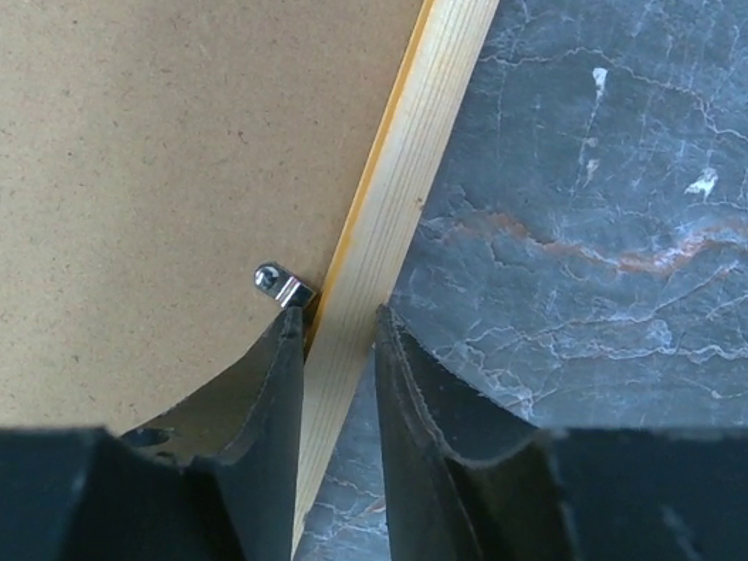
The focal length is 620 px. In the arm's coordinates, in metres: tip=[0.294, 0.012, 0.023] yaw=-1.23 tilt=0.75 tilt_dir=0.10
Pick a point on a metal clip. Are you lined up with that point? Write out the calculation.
Metal clip: at (274, 280)
Where the gripper would land if it went straight down: (337, 315)
Error right in the image ~ -0.014 m
Error up in the image ~ 0.007 m
Image right, in the arm's axes = (cos(yaw), sin(yaw)) = (cos(-1.23), sin(-1.23)) = (0.334, -0.942)
Image up, in the arm's axes = (-sin(yaw), cos(yaw)) = (0.942, 0.334)
Move = error right * image right + error up * image up = -0.014 * (0.334, -0.942) + 0.007 * (0.942, 0.334) = (0.002, 0.016) m
New position = tip + move = (0.294, 0.012) + (0.002, 0.016) = (0.296, 0.028) m
Distance to move = sqrt(0.002**2 + 0.016**2) = 0.016 m
Lined up (within 0.02 m)? 0.016 < 0.02, so yes
